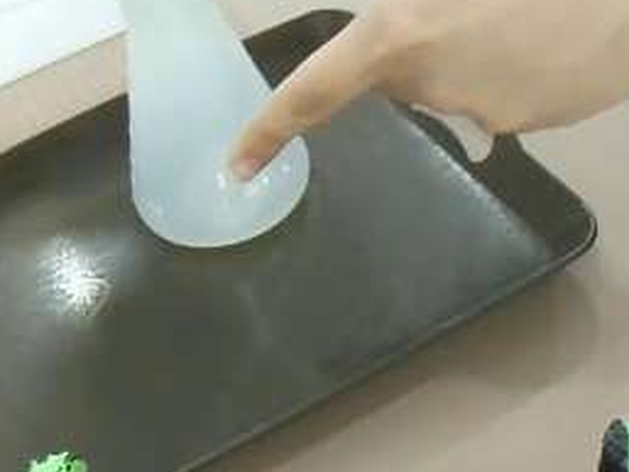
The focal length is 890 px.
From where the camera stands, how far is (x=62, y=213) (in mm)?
542

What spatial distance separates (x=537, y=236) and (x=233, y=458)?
19.7 cm

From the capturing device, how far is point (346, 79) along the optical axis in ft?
0.952

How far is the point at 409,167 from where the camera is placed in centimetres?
51.9

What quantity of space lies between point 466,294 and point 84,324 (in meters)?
0.207

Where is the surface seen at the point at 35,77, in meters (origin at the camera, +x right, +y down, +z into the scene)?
(-0.219, -0.125, 0.667)

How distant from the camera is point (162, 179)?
1.524 feet

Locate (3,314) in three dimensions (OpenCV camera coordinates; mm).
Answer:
(-180, 45, 491)

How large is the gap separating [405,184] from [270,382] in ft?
0.486

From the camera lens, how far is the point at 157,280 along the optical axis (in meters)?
0.490

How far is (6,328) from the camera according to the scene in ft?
1.583

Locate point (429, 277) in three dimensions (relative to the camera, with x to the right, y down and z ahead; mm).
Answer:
(60, 22, 459)

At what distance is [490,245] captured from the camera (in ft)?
1.530

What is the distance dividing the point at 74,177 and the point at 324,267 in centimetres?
19.2

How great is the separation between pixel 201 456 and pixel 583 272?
216 millimetres

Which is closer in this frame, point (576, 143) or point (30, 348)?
point (30, 348)

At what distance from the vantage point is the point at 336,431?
1.339ft

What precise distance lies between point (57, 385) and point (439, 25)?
11.32 inches

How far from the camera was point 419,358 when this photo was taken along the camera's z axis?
1.410 ft
